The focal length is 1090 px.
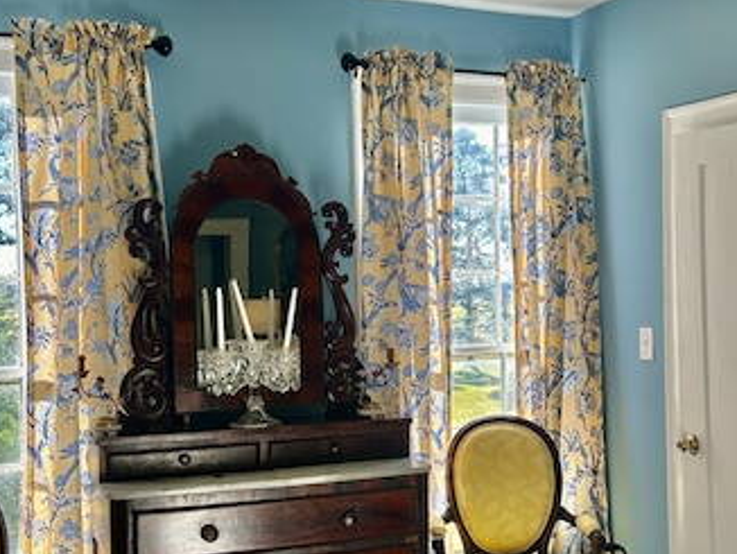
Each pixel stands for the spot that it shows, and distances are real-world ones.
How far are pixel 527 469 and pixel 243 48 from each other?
1.88 m

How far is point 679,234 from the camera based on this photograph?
13.1 feet

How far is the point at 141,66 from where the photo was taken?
12.4ft

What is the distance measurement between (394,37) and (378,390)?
1.38 meters

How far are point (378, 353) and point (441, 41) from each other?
1288 mm

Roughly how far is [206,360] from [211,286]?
10.2 inches

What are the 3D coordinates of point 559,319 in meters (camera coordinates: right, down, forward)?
(0.78, 0.17, 4.36)

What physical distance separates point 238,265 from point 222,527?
94 cm

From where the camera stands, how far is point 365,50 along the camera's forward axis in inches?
167

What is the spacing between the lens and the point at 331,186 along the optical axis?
13.6 ft

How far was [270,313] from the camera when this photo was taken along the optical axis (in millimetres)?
3854

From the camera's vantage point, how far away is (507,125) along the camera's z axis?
444 centimetres

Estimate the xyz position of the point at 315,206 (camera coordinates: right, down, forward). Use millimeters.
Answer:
(-198, -263, 4125)

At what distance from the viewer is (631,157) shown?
4272 millimetres

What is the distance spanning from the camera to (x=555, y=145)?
4393mm

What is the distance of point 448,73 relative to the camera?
13.9 ft

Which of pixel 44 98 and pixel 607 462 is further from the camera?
pixel 607 462

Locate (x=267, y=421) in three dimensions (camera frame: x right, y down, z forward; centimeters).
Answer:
(-34, 50, 373)

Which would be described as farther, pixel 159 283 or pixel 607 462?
pixel 607 462

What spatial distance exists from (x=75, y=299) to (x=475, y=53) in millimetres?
1888
